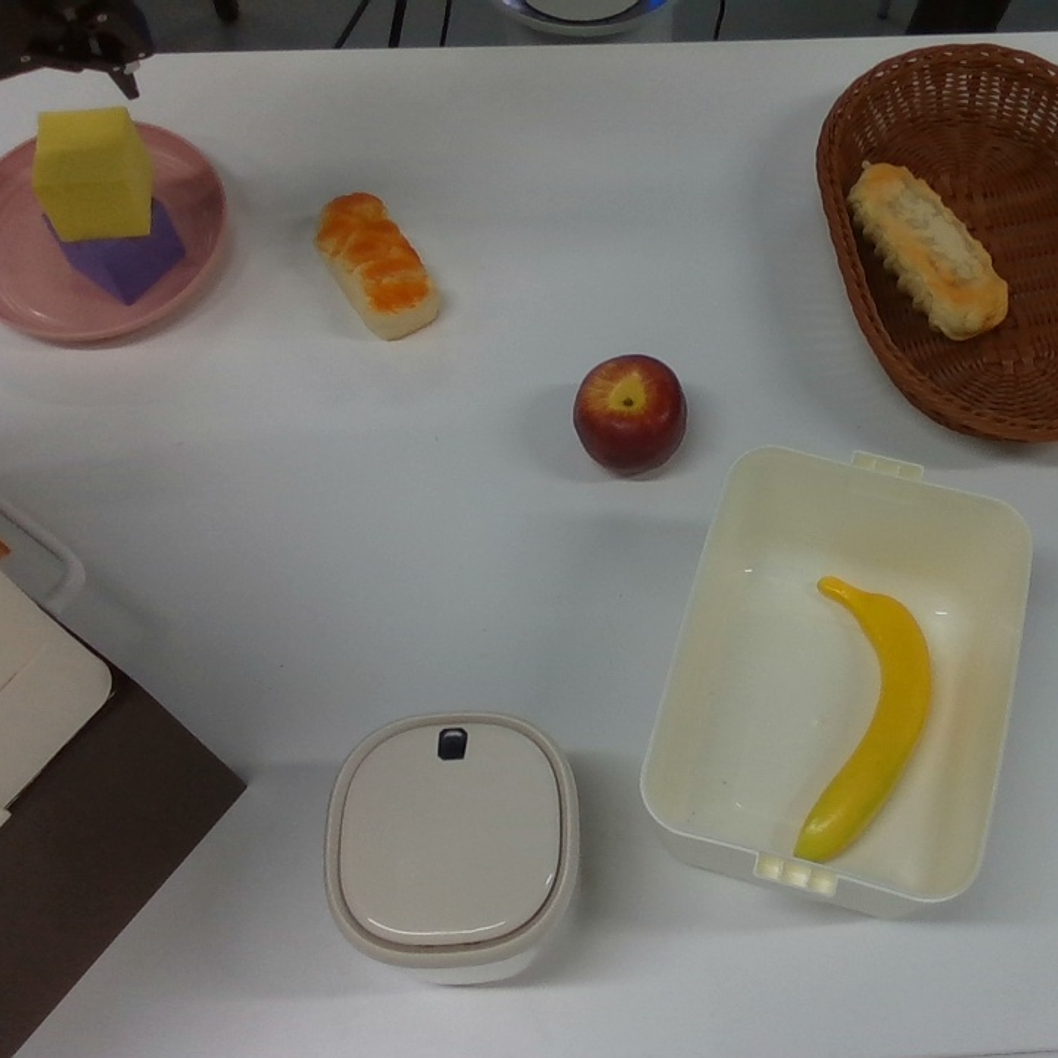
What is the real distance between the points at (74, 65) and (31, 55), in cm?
2.8
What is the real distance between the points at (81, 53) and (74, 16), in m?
0.028
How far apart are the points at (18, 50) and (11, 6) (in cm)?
2.8
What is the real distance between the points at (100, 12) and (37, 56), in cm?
4.6
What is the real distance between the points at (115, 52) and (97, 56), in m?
0.013
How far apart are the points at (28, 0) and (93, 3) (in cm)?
3.9
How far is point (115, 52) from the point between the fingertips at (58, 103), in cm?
7.3
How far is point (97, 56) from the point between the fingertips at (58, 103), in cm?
7.5
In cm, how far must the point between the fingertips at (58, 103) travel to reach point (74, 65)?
7.7
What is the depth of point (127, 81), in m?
0.802
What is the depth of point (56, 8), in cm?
72.7
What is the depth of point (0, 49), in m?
0.689
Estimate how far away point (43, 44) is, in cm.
73.7
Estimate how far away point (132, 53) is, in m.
0.773
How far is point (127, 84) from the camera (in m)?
0.804
